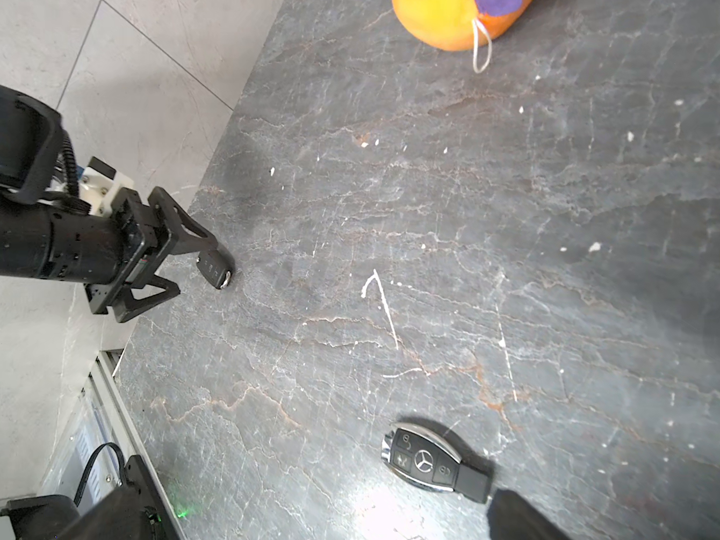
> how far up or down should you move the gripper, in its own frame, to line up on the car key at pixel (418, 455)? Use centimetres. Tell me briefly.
It's 11.3 cm down in the gripper's frame.
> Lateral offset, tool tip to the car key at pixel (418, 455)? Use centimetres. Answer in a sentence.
The lateral offset of the car key at pixel (418, 455) from the gripper fingertips is 6.7 cm right.
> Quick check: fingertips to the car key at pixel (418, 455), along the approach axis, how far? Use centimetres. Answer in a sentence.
The car key at pixel (418, 455) lies ahead of the gripper tips, along the gripper axis, by 11.5 cm.
